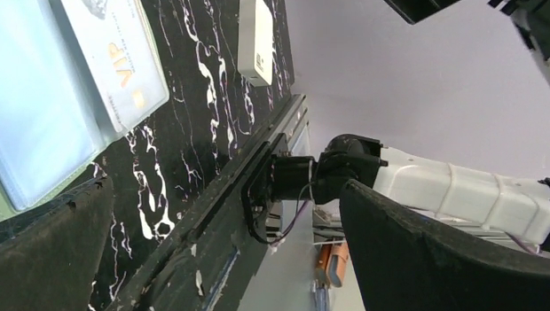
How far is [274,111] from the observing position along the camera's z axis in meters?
0.606

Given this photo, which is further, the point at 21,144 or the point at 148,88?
the point at 148,88

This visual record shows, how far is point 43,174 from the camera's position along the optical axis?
7.00 inches

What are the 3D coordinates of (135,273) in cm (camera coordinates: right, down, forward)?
(-9.7, 8.2, 25.9)

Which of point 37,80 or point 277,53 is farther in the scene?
point 277,53

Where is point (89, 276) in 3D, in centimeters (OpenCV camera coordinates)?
(-6.1, 4.0, 12.0)

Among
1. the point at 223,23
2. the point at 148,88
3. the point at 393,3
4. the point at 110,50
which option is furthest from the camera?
the point at 223,23

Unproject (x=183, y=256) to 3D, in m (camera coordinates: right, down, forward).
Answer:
(-0.080, 0.088, 0.330)

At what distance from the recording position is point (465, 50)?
2.254 ft

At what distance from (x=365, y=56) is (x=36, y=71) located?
641 millimetres

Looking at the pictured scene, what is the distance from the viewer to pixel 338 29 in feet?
2.349

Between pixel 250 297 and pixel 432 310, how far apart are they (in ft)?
1.376

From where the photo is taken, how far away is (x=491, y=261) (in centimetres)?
7.3

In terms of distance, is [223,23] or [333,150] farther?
[333,150]

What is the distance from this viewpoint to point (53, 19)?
0.592 feet

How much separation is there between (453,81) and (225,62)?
1.548 feet

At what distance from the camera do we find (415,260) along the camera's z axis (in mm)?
93

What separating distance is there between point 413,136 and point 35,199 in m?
0.717

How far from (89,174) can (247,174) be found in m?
0.271

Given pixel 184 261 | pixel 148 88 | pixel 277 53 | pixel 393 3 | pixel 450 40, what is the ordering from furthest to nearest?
pixel 450 40 > pixel 277 53 > pixel 184 261 > pixel 393 3 > pixel 148 88

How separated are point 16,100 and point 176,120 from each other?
15.8 centimetres

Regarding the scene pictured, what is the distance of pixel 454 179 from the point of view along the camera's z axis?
0.473 meters

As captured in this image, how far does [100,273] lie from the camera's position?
226mm
